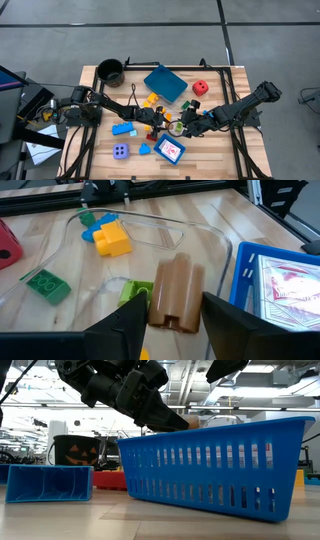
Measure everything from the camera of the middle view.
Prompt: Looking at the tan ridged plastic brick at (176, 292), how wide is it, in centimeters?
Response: Maybe 3 cm.

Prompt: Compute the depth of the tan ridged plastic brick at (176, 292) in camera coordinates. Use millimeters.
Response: I'd estimate 89 mm.

